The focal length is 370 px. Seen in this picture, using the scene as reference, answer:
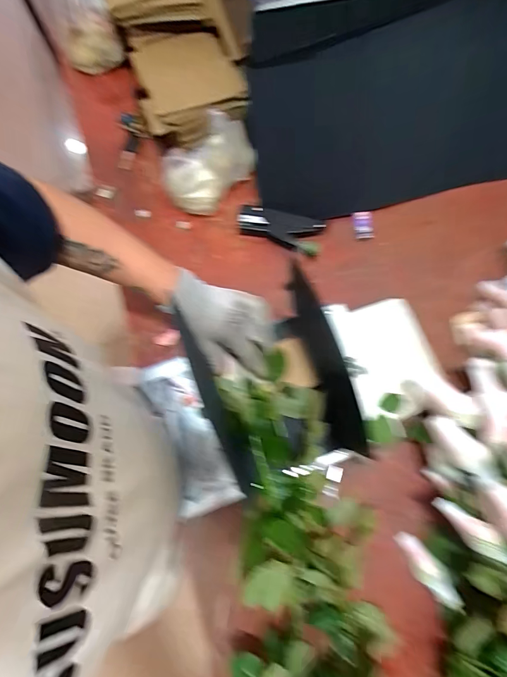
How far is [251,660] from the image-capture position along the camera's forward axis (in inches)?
16.48

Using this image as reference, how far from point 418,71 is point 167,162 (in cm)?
48.3

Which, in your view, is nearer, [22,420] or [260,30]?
[22,420]

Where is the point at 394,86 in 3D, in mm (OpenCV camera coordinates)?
(263, -469, 690)

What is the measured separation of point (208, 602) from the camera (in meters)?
0.516

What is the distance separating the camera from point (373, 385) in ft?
1.809

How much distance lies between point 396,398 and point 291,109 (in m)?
0.575

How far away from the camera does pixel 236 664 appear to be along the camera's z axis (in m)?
0.421

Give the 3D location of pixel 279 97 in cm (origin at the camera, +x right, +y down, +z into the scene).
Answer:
(4.7, -44.3, 68.1)

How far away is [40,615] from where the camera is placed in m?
0.195

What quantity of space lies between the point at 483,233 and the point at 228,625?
74.5cm

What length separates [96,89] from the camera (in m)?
0.753

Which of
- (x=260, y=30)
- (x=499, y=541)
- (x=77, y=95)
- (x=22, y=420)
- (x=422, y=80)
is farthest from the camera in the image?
(x=77, y=95)

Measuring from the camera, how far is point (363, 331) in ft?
1.905

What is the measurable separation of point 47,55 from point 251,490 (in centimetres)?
166.4

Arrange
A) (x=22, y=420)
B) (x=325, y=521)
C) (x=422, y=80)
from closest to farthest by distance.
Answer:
(x=22, y=420) < (x=325, y=521) < (x=422, y=80)

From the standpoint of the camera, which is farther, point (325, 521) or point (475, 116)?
point (475, 116)

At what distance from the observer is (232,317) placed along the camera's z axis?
470 mm

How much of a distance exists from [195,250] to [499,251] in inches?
20.58

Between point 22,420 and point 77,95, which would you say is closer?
point 22,420

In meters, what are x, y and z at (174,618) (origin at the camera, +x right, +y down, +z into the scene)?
(-0.239, 0.848, 1.120)

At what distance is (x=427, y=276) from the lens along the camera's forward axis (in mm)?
632

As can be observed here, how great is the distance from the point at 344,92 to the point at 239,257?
0.365 metres
